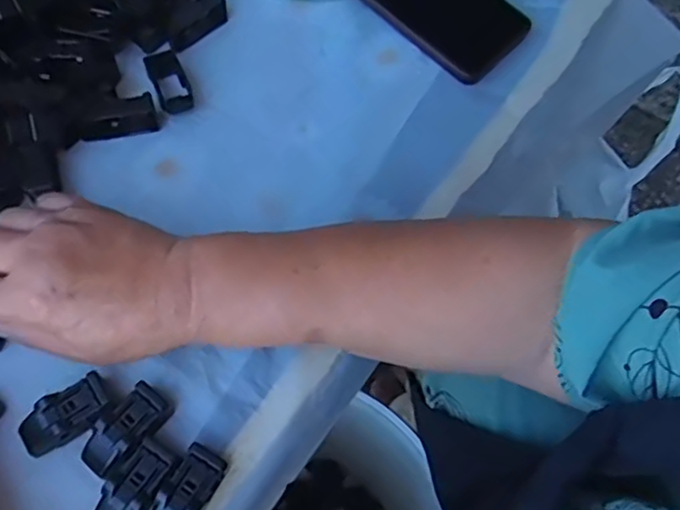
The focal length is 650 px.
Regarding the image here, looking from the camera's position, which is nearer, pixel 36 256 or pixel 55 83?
pixel 36 256

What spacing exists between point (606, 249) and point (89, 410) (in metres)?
0.265

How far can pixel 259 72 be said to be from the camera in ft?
1.497

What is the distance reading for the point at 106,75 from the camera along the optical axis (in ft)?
1.398

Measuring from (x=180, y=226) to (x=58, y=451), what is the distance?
14.3 cm

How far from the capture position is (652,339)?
0.876 ft

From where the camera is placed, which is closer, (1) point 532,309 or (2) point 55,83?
(1) point 532,309

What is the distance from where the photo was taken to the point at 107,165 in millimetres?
415

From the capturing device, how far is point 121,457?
1.052ft

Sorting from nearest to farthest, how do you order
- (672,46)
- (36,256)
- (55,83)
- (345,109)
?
(36,256) → (55,83) → (345,109) → (672,46)

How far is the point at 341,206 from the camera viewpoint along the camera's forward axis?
0.408 m

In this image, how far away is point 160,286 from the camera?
12.42 inches

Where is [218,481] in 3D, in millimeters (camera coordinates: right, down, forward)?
(-62, 115, 323)

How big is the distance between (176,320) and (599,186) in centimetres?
60.8

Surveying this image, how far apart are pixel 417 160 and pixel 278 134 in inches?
3.70

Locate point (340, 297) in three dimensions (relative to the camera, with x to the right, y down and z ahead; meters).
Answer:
(0.000, 0.021, 0.321)

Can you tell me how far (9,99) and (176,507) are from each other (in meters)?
0.256

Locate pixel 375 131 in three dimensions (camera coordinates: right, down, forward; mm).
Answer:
(23, -83, 438)

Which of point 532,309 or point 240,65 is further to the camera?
point 240,65

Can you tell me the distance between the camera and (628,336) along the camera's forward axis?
0.279m

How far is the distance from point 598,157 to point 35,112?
1.992 feet

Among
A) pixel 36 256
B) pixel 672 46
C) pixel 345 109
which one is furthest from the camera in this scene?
pixel 672 46

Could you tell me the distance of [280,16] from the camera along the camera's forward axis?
18.84 inches
